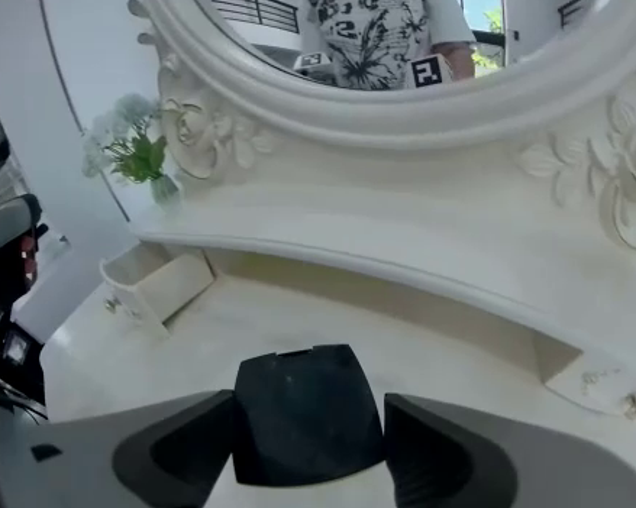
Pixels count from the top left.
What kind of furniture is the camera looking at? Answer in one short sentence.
It is looking at a white vanity table with an ornate mirror.

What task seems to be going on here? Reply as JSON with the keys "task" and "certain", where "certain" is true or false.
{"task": "opening or closing a small drawer on a dressing table", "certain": false}

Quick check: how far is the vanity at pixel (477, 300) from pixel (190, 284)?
approximately 12 inches

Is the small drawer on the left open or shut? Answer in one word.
Open

